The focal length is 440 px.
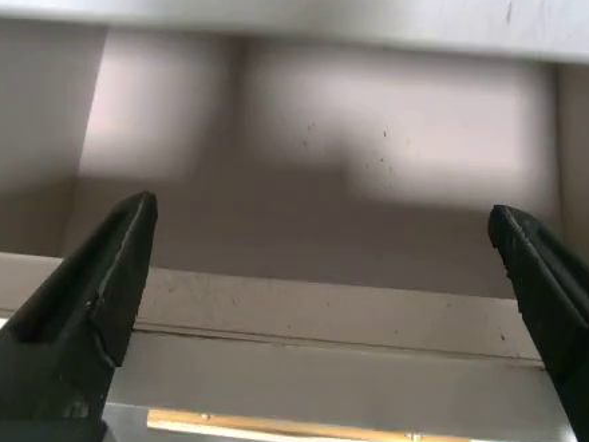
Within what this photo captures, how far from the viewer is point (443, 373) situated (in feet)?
0.361

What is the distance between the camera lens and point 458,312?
11.8 centimetres

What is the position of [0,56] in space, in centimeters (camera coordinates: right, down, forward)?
(-14.5, -8.1, 21.6)

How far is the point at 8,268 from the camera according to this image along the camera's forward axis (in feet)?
0.426

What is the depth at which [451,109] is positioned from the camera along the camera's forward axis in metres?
0.313

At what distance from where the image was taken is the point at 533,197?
298mm

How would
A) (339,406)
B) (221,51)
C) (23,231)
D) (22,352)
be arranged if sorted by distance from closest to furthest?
(22,352)
(339,406)
(23,231)
(221,51)

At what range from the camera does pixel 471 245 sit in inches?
11.45

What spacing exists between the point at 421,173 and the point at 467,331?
202 mm

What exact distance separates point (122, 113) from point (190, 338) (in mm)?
245

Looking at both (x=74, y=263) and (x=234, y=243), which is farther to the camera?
(x=234, y=243)

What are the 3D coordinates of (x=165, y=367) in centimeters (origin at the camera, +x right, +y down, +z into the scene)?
(-3.3, 3.7, 11.1)

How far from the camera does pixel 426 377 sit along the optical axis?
0.360 ft

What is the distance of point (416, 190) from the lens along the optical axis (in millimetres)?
300

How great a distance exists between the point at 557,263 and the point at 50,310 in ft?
0.359

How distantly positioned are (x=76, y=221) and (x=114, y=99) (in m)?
0.093

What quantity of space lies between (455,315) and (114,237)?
0.090 meters

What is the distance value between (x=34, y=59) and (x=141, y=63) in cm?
8.8

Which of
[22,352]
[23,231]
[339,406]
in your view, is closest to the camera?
[22,352]

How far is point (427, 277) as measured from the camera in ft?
0.942

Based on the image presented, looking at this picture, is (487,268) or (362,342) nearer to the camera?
(362,342)

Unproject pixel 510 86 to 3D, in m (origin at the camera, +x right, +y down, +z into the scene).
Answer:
(0.157, -0.098, 0.317)

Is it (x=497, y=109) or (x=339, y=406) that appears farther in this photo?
(x=497, y=109)
